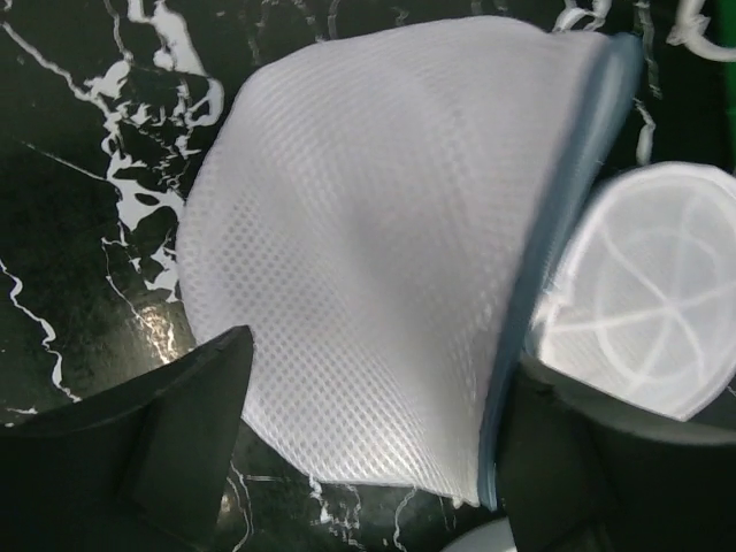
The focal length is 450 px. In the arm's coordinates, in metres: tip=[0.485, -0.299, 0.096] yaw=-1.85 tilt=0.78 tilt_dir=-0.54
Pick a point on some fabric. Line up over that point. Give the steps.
Fabric: at (317, 235)
Spot straight below the gripper: (354, 328)
Offset right in the picture ≈ -0.012 m
Offset up in the picture ≈ 0.034 m
Picture right, in the arm's axes = (cos(yaw), sin(yaw)) = (cos(-1.85), sin(-1.85)) = (-0.276, -0.961)
Picture up, in the arm's axes = (-sin(yaw), cos(yaw)) = (0.961, -0.276)
Move = offset right × picture right + offset up × picture up = -0.012 × (-0.276, -0.961) + 0.034 × (0.961, -0.276) = (0.036, 0.002) m
New position = tip + move = (0.485, -0.299) + (0.036, 0.002) = (0.521, -0.297) m
Length of the move = √(0.036² + 0.002²) = 0.036 m
Lined up to begin with (within 0.02 m)? 0.036 ≥ 0.02, so no
